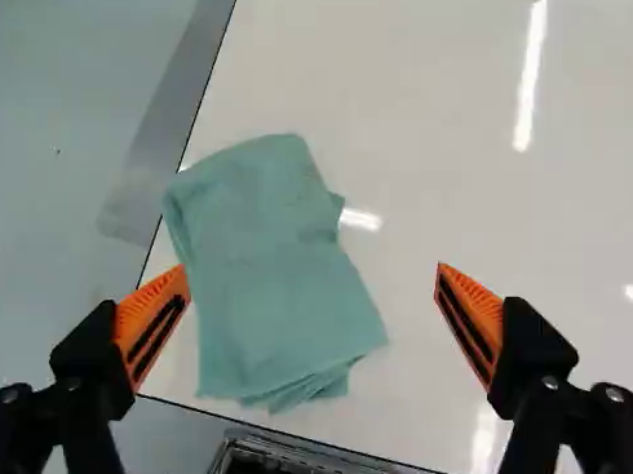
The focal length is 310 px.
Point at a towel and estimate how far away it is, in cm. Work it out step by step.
Pixel: (271, 280)
Edge pixels: (233, 146), (302, 402)
Apparent size = √((302 − 233)² + (402 − 146)²) = 265 px
True size ≈ 23.2 cm
Depth = focal length × true size ÷ apparent size = 310 × 23.2 ÷ 265 = 27.1 cm
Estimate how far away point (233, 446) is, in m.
0.848
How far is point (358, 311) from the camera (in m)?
0.270
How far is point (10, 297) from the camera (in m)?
1.005
